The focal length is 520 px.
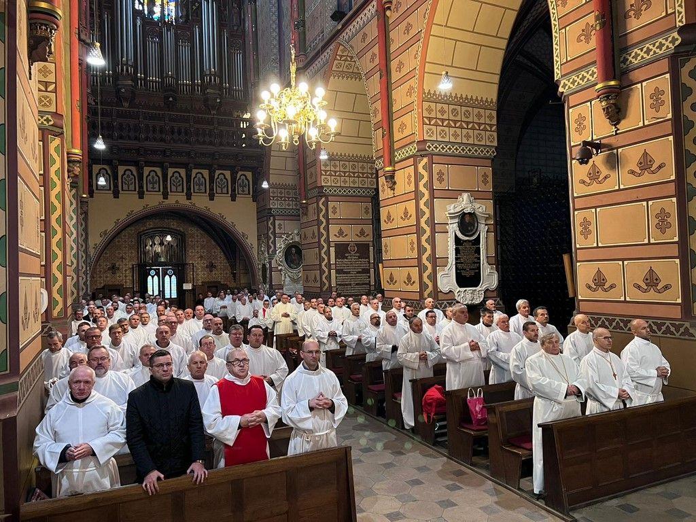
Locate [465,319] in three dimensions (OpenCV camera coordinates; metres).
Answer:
(1.75, 0.86, 7.72)

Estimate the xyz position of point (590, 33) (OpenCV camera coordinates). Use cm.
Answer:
(326, -305, 700)

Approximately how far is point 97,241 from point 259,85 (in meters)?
9.43

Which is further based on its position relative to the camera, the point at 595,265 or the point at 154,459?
the point at 595,265

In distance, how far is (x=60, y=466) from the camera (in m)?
3.83

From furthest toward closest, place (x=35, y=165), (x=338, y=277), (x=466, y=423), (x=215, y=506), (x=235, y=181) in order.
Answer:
(x=235, y=181)
(x=338, y=277)
(x=466, y=423)
(x=35, y=165)
(x=215, y=506)

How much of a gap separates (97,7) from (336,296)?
15907mm

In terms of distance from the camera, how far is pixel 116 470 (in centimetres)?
429

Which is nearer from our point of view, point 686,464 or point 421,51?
point 686,464

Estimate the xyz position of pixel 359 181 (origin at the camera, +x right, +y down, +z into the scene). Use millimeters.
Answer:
(374, -2489, 16391)

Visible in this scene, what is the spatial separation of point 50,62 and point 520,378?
26.1 feet

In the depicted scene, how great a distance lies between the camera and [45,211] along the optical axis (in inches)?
296

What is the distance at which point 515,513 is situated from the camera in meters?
4.84

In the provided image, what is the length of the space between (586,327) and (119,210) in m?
19.1

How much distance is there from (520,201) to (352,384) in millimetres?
8038

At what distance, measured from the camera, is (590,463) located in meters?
4.95

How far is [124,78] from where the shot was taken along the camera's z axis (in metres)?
20.4

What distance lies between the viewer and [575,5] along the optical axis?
729 centimetres

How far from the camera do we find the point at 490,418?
18.4 feet

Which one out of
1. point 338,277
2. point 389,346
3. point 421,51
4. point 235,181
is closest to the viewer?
point 389,346

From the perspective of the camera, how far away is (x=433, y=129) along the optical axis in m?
11.1

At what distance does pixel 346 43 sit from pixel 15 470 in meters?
13.5
